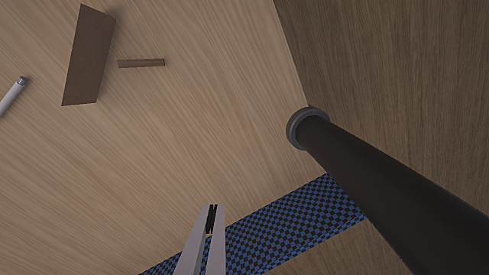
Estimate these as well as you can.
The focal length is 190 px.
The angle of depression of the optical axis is 64°.
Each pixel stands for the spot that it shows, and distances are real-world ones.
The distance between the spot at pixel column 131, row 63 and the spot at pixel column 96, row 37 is 0.05 metres.
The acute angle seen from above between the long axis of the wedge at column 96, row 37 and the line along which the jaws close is 64°.
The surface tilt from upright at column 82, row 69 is 20°.
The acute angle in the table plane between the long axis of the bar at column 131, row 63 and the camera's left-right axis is 2°.
